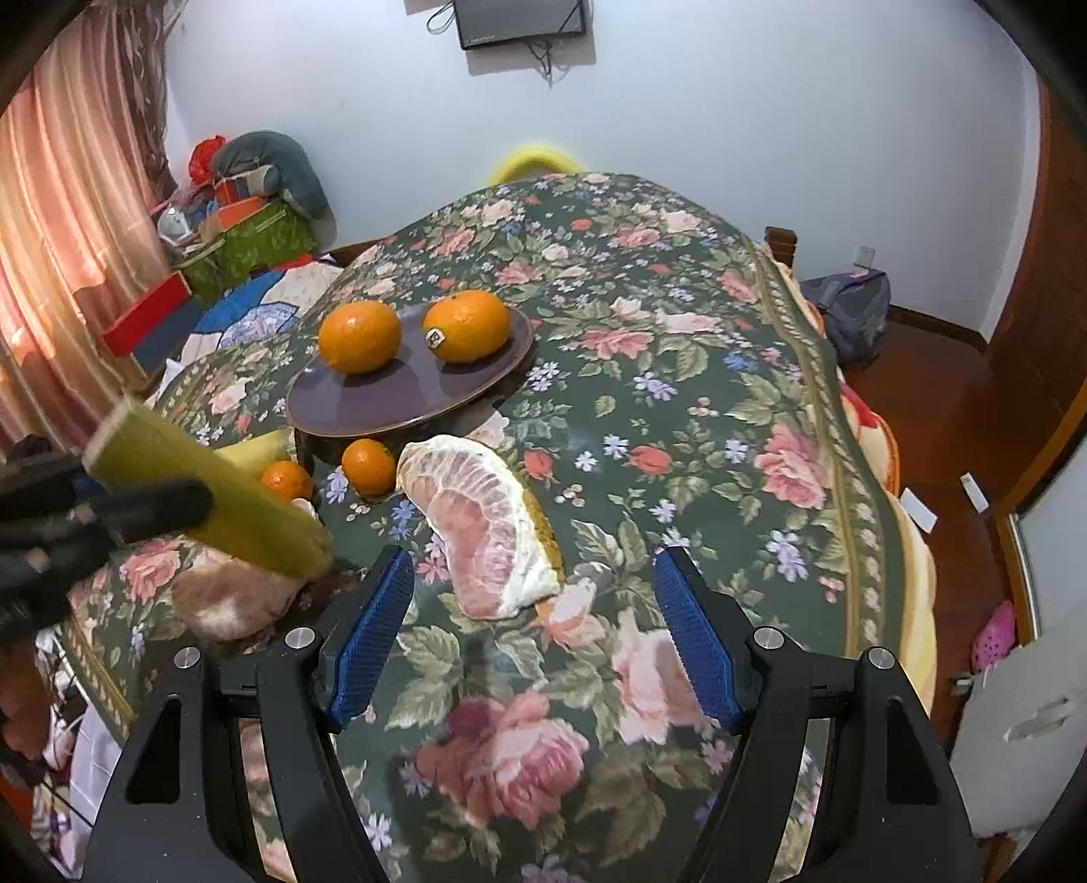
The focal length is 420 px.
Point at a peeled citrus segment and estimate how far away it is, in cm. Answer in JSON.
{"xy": [503, 556], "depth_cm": 17.8}
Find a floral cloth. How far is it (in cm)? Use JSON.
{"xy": [541, 746], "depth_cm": 13.3}
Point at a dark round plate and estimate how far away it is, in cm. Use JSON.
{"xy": [416, 388], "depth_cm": 29.2}
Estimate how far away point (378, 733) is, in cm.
13.6
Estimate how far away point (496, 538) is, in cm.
18.2
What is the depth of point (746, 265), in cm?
42.6
